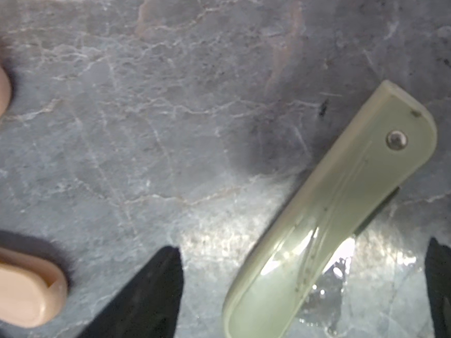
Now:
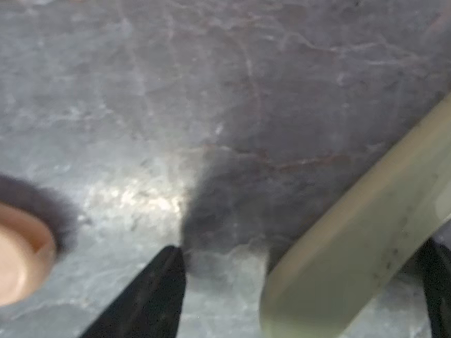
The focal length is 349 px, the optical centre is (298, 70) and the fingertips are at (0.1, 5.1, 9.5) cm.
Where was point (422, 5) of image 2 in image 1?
[257, 67]
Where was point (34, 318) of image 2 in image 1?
[66, 337]
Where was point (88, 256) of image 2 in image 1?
[88, 287]
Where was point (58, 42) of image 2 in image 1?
[43, 141]
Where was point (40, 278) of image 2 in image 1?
[56, 306]
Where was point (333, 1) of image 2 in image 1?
[198, 78]
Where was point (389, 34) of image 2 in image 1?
[241, 93]
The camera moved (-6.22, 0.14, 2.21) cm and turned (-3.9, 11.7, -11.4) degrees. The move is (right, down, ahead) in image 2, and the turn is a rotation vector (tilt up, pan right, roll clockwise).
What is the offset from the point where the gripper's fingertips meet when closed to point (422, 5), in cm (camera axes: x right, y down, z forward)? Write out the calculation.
In image 1: (257, 67)
Lens distortion: small
Corrected for the turn = (257, 67) rotated by (3.9, -11.7, 11.4) degrees = (186, 27)
Parallax in x = 186 - 422 = -236 px
Pixels from centre = 186 - 298 = -112 px
Depth = (focal length × move right - pixels from centre × move ahead) / parallax = (349 × (-6.22) - (-112) × 2.21) / (-236) = (-2170.78 - (-247.52)) / (-236) = -1923.26 / (-236) = 8.1 cm
Right of the camera = (x - centre x) × depth / focal length = (422 - 298) × 8.1 / 349 = 2.9 cm
Down from the camera = (y - centre y) × depth / focal length = (5 - 70) × 8.1 / 349 = -1.5 cm
From the fingertips = (right, down, depth) - fingertips = (2.9, -1.5, 8.1) - (0.1, 5.1, 9.5) = (2.8, -6.6, -1.4) cm
Is that point where the fingertips would close? no
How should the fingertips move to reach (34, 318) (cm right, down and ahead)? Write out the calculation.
In image 1: (66, 337)
Lens distortion: small
Corrected for the turn = (66, 337) rotated by (3.9, -11.7, 11.4) degrees = (-96, 284)
Parallax in x = -96 - 34 = -130 px
Pixels from centre = -96 - 298 = -394 px
Depth = (focal length × move right - pixels from centre × move ahead) / parallax = (349 × (-6.22) - (-394) × 2.21) / (-130) = (-2170.78 - (-870.74)) / (-130) = -1300.04 / (-130) = 10.0 cm
Right of the camera ≈ -7.6 cm
Down from the camera ≈ 6.6 cm
From the fingertips = (right, down, depth) - fingertips = (-7.6, 6.6, 10.0) - (0.1, 5.1, 9.5) = (-7.7, 1.5, 0.5) cm
Is that point where the fingertips would close? no
